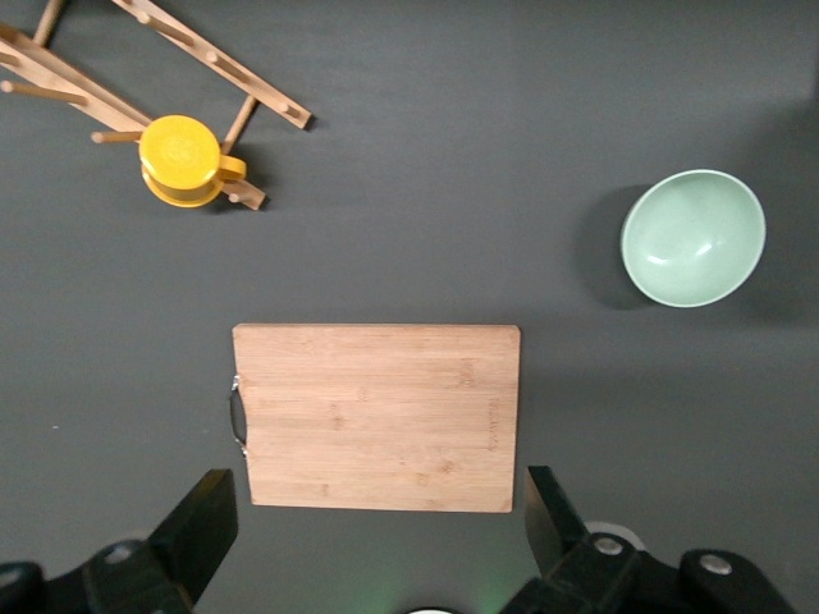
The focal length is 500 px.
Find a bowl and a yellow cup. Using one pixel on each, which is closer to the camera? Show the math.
Bowl: pixel (692, 238), depth ~ 52.4 cm
Yellow cup: pixel (183, 160), depth ~ 44.4 cm
Comparison: 44.4 < 52.4
Closer: yellow cup
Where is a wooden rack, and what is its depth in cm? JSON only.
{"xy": [76, 85], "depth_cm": 50.4}
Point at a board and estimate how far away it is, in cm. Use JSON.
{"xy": [378, 417], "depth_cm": 59.4}
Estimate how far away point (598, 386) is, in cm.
58.2
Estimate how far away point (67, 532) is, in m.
0.678
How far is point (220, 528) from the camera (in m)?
0.139
